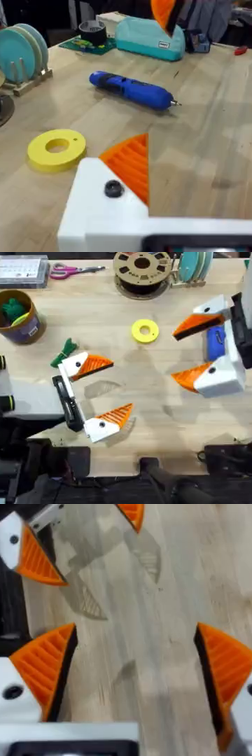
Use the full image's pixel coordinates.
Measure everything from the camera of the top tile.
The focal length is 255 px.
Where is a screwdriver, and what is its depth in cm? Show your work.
Position in the image: (131, 85)
Opposite edges: (129, 100), (136, 80)
Size in the image = √((136 - 129)² + (100 - 80)²) = 21 px
True size ≈ 4.6 cm
Depth = focal length · true size / size in the image = 255 · 4.6 / 21 = 55.9 cm
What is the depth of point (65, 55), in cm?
75.9
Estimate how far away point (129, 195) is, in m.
0.131
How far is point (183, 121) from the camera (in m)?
0.505
